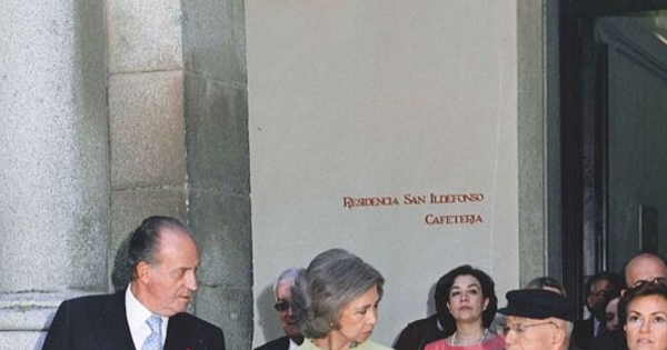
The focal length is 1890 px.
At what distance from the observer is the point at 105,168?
30.3 ft

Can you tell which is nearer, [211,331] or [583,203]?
[211,331]

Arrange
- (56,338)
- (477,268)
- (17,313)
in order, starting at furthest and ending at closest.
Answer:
(477,268) → (17,313) → (56,338)

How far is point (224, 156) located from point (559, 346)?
2649 millimetres

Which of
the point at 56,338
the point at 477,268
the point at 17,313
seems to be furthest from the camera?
the point at 477,268

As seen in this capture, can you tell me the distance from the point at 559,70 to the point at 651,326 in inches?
178

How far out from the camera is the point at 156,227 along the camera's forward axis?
7.38 meters

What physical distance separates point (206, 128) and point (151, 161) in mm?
312

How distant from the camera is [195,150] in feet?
30.0

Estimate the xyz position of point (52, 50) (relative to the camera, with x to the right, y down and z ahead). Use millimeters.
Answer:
(-1339, -594, 9039)

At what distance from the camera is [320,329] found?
7270mm

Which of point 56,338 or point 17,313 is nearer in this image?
point 56,338

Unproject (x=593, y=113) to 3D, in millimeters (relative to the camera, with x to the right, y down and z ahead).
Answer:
(1631, -384, 11906)

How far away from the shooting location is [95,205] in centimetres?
909

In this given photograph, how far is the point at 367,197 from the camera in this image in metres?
11.6

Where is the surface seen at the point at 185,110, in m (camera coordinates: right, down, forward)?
(-0.71, -0.31, 9.11)

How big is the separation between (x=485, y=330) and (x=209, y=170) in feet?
5.52

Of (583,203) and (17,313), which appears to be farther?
(583,203)

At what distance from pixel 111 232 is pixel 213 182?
557 mm

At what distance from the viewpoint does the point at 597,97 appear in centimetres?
1194

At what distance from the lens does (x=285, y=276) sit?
30.8 ft

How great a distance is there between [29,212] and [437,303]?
91.2 inches

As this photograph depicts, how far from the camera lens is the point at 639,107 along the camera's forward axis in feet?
40.8
